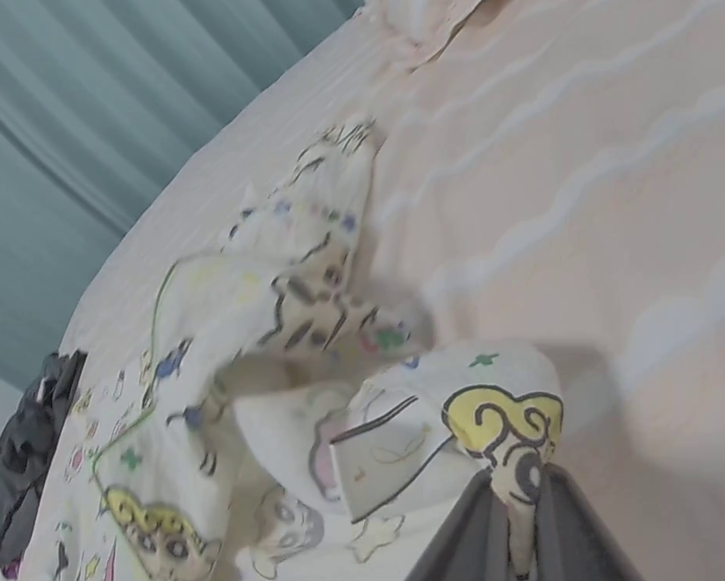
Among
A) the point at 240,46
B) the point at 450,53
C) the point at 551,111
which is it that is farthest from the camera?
the point at 240,46

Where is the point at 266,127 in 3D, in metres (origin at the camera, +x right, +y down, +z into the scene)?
(-0.171, -0.264, 0.664)

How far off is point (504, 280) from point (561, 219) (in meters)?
0.034

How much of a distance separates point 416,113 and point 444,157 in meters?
0.080

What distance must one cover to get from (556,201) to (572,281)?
1.67 inches

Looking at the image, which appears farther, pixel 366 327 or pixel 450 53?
pixel 450 53

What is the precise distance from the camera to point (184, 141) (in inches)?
60.21

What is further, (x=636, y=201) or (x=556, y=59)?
(x=556, y=59)

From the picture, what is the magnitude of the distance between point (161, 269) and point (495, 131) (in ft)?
1.739

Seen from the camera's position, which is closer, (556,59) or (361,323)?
(361,323)

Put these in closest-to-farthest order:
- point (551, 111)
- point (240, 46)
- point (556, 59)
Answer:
point (551, 111)
point (556, 59)
point (240, 46)

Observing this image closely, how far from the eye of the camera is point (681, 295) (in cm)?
9.2

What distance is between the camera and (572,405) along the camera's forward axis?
0.338ft

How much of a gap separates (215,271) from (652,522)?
157 mm

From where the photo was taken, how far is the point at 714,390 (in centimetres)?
7.4

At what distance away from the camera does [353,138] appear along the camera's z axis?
291 mm

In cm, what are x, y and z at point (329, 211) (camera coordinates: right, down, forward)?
(-1.9, -4.3, 22.6)

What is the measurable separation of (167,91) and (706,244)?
1.710 meters

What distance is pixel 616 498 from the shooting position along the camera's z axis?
0.267 feet

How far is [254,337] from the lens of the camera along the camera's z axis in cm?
13.1

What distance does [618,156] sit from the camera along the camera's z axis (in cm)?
13.6

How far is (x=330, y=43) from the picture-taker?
33.35 inches

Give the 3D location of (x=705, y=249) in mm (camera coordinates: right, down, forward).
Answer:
(103, -12, 92)
